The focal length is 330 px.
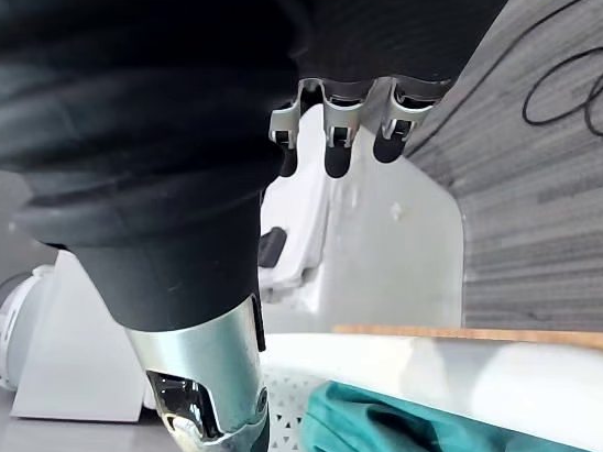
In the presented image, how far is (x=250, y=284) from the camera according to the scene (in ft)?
0.224

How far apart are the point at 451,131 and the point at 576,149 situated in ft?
1.123

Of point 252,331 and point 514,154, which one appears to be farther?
point 514,154

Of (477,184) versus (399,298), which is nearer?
(399,298)

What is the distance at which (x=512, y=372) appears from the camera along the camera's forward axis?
0.279ft

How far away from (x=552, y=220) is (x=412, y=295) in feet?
0.943

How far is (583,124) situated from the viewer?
64.2 cm

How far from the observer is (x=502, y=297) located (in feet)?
2.262

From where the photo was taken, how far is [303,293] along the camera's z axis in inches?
22.18

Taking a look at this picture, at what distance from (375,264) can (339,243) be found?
0.285 feet

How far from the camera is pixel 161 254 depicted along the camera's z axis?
54mm

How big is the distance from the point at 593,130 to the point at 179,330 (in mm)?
797

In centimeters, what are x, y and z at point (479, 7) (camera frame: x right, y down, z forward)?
(3.3, -4.1, 6.7)

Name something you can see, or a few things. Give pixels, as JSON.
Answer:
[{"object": "teal garment", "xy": [401, 444]}]

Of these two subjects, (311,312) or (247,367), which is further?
(311,312)

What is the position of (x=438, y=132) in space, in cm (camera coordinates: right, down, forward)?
(38.9, -26.6, 99.9)

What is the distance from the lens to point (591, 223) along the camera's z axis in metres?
0.584

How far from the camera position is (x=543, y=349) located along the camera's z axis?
0.081 m
